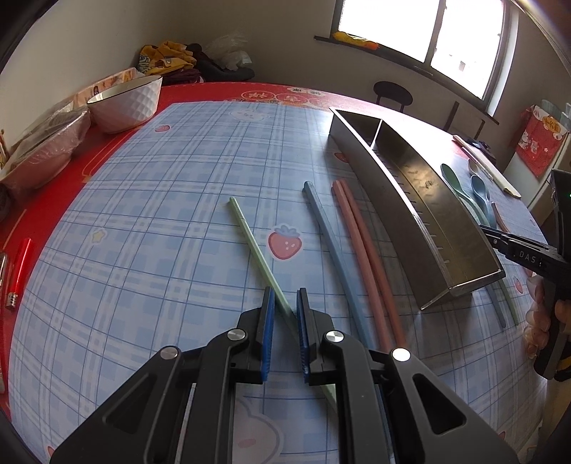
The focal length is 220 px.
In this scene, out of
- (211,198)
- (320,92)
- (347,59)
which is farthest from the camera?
(347,59)

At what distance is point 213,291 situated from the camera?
0.13 meters

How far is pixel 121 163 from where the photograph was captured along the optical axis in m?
0.21

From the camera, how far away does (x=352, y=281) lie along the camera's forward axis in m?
0.15

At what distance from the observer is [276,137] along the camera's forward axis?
268 mm

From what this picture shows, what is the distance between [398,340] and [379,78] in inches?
54.91

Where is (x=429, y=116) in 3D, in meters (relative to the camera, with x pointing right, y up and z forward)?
(0.989, 0.820, 1.080)

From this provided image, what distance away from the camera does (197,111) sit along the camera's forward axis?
318 millimetres

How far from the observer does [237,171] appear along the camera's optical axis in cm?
21.0

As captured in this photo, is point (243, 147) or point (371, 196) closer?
point (371, 196)

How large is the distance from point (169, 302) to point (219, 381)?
8.8 centimetres

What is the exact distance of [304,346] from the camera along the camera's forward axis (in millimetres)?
72

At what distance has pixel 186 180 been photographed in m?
0.19

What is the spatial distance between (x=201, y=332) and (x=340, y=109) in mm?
319

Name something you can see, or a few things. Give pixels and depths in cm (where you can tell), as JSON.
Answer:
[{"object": "long metal utensil tray", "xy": [393, 200], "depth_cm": 16.4}, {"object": "white bowl", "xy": [129, 104], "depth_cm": 22.8}, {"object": "red pen", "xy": [21, 264]}, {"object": "blue chopstick", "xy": [328, 228], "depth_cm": 16.5}, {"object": "pale green chopstick", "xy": [250, 236], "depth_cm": 15.8}]

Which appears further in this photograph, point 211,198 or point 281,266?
point 211,198

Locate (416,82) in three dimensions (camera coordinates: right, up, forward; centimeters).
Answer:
(82.7, 96.3, 92.7)

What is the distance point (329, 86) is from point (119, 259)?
132.6 centimetres
